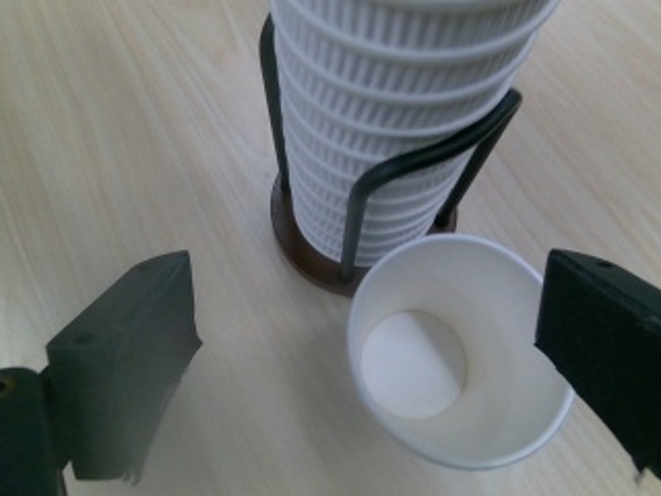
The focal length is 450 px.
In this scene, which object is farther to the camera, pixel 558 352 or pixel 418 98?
pixel 418 98

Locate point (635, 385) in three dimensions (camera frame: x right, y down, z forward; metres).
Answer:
(0.049, 0.022, 0.073)

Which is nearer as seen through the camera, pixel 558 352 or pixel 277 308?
pixel 558 352

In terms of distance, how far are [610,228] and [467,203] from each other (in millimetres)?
86

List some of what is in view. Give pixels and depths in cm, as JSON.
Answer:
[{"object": "single cup", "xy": [451, 356], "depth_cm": 24.4}]

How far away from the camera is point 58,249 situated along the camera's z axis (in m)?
0.260

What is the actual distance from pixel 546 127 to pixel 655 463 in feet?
0.872

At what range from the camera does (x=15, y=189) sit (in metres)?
0.273

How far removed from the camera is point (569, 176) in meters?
0.281

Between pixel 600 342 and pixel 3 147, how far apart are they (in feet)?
1.106

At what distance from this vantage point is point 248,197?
27.3 centimetres

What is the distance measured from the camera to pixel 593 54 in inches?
12.34

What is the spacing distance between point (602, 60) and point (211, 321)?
313 millimetres

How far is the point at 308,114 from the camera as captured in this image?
14.3 cm

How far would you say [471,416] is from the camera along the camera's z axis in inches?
8.40

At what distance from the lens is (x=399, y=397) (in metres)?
0.236

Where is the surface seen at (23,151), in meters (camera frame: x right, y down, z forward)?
(-0.196, -0.061, 0.282)

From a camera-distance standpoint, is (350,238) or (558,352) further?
(350,238)
